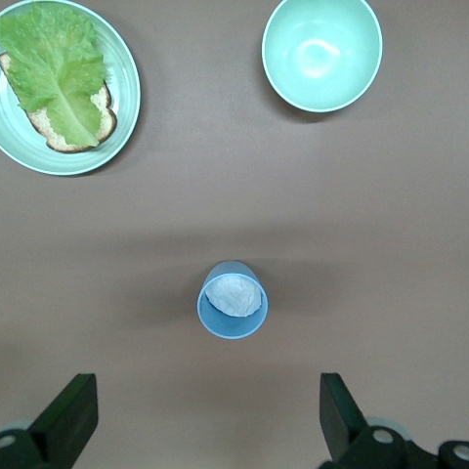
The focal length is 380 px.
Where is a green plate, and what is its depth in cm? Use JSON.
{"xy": [123, 117], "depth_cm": 47.5}
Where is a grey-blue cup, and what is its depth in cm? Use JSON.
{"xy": [233, 301], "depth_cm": 48.3}
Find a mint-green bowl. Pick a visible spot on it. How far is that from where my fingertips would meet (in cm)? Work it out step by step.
Where the fingertips would meet: pixel (209, 381), depth: about 16.4 cm
Mint-green bowl: pixel (320, 52), depth: about 46.4 cm
Forward = object depth - fingertip depth = 46.4 - 16.4 = 30.0 cm
Right of the fingertips: about 11.8 cm
Down from the fingertips: about -29.2 cm
Straight-line distance = sqrt(forward^2 + right^2 + down^2) = sqrt(30.0^2 + 11.8^2 + (-29.2)^2) = 43.5 cm
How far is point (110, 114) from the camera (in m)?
0.469
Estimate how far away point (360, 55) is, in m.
0.447
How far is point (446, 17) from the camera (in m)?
0.472
